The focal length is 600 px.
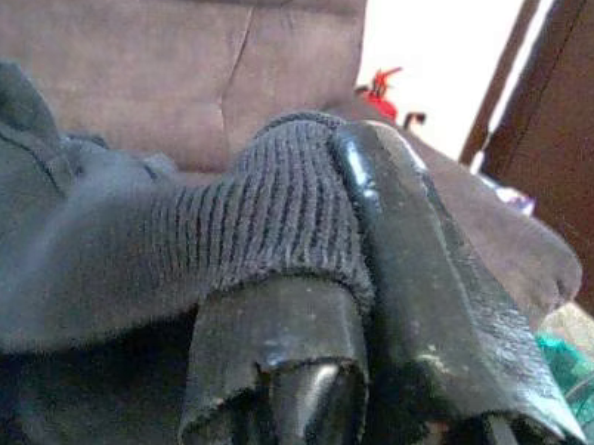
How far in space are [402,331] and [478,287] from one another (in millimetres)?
11

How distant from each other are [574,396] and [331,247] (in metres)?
0.889

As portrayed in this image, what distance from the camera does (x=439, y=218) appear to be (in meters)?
0.072

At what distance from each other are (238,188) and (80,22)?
97.5 centimetres

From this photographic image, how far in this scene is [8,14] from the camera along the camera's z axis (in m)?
0.879

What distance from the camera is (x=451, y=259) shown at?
0.066 metres

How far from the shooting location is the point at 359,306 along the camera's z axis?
0.062 m

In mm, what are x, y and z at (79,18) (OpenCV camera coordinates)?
(-354, -331, 923)

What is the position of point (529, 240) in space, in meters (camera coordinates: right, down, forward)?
(0.324, 0.024, 0.880)

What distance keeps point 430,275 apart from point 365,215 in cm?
1.1

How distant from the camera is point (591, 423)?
87.6cm

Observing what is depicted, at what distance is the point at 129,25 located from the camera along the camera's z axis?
3.145ft

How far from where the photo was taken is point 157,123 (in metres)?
0.993

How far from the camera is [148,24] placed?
38.34 inches
